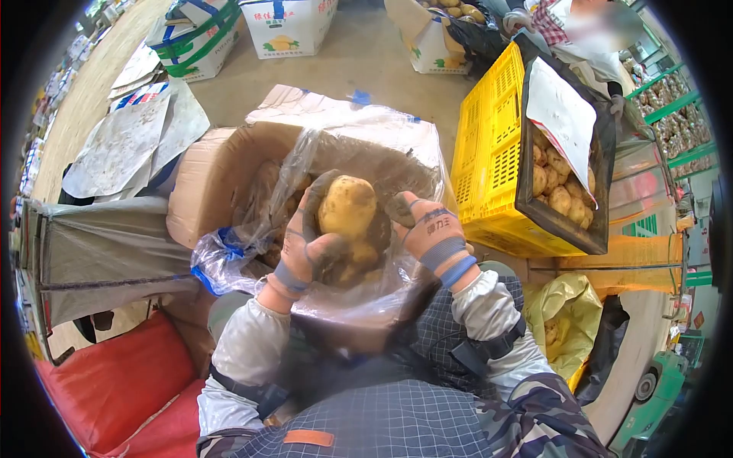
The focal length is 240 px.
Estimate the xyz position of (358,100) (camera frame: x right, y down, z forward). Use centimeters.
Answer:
(-3.0, -32.8, 51.2)

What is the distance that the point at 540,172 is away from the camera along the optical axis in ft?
1.311

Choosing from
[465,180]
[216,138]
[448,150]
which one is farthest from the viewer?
[448,150]

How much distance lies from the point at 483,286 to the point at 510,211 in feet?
0.800

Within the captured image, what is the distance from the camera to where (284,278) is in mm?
280

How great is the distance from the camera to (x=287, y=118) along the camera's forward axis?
453 mm

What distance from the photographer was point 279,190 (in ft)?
1.755

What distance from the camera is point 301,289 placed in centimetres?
29.0

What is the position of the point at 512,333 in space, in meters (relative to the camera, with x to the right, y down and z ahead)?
(0.206, 0.147, 0.277)

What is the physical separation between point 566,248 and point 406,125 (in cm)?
62.2

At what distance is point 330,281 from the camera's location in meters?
0.676

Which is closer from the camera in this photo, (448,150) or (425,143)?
(425,143)

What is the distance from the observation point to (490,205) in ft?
1.731

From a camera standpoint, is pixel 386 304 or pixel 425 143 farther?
pixel 425 143

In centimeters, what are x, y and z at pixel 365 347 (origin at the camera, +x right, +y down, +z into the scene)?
(-1.1, 23.7, 45.4)

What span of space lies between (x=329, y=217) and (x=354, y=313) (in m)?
0.221

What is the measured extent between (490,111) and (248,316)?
0.842m

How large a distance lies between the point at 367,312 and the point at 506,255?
691mm

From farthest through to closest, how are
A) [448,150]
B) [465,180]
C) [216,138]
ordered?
1. [448,150]
2. [465,180]
3. [216,138]

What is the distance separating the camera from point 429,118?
2.887ft

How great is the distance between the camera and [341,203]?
0.911ft

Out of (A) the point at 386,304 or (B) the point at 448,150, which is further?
(B) the point at 448,150

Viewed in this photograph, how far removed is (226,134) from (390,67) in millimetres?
828
